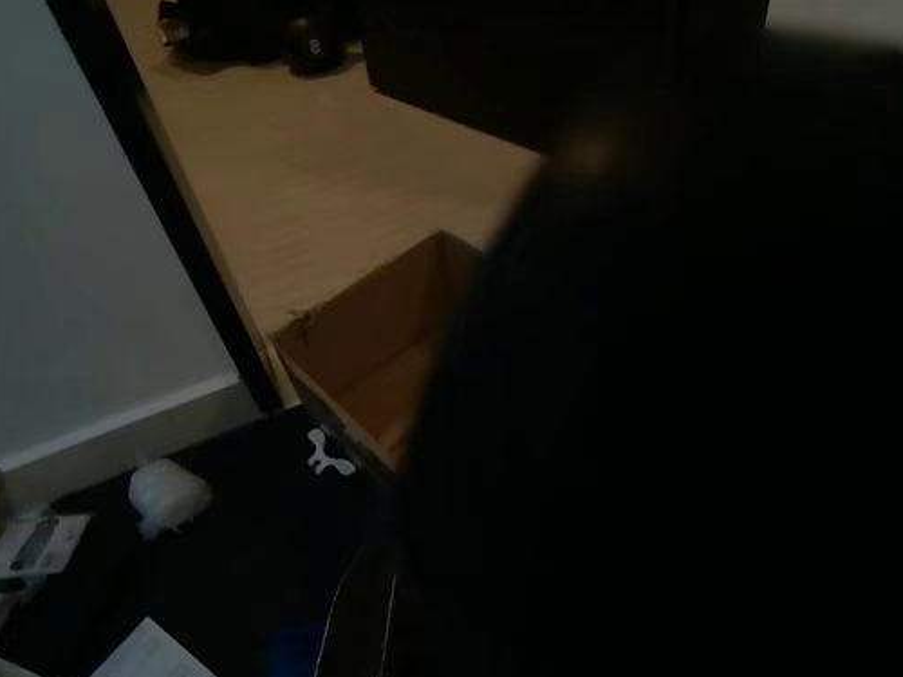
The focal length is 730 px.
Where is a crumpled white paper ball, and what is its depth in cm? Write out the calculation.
Position in the image: (168, 491)
Edges: (133, 506), (204, 481)
Size in pixels = √((204 - 133)² + (506 - 481)²) = 75 px
True size ≈ 8.7 cm
Distance = focal length · true size / size in pixels = 730 · 8.7 / 75 = 84.7 cm
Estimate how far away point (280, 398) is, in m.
1.048
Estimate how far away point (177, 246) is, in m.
0.812
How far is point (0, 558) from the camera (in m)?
0.869
